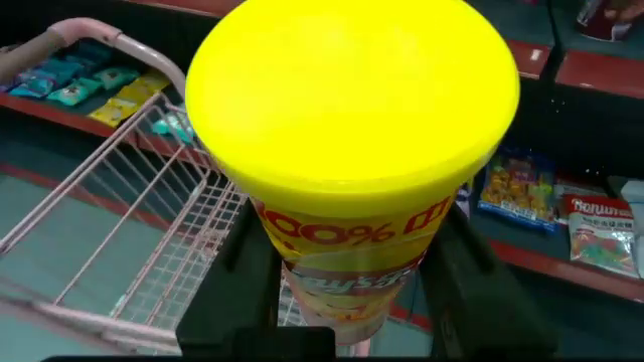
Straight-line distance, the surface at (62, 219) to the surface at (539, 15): 162.6 centimeters.
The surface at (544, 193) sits 74.1 centimeters from the camera.
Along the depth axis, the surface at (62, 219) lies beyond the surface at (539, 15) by 81.1 centimeters.
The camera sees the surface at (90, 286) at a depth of 106.0 centimeters.
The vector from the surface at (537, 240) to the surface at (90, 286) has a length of 129.2 centimeters.
